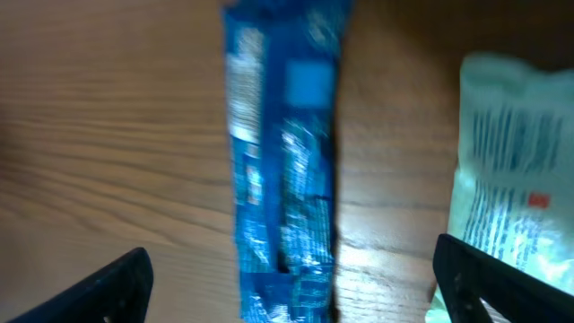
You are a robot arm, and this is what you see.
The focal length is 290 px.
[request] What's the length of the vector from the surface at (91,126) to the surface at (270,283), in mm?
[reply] roughly 169 millimetres
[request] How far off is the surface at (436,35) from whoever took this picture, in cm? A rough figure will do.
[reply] roughly 12 centimetres
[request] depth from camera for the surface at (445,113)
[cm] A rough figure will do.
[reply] roughly 13 centimetres
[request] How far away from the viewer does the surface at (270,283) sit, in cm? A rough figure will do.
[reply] roughly 16 centimetres
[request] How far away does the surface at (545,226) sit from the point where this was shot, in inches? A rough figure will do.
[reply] roughly 4 inches
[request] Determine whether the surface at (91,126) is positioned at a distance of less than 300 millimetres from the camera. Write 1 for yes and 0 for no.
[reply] 1
